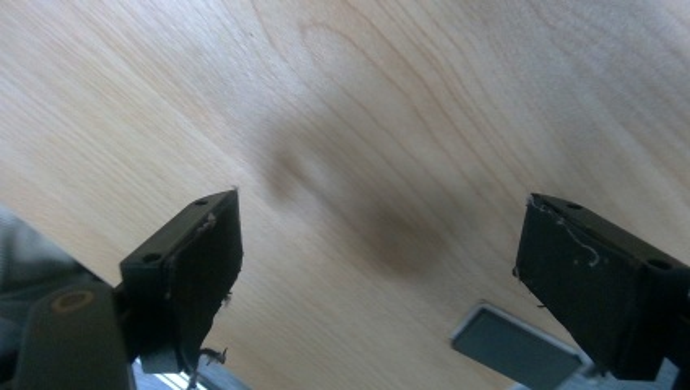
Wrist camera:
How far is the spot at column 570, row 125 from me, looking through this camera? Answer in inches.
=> 4.0
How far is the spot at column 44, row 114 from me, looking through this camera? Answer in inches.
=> 4.6
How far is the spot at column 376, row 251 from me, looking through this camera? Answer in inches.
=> 4.8
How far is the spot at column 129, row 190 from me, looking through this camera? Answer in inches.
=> 4.9
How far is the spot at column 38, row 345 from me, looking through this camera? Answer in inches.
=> 2.0
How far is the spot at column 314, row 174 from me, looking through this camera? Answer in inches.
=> 4.5
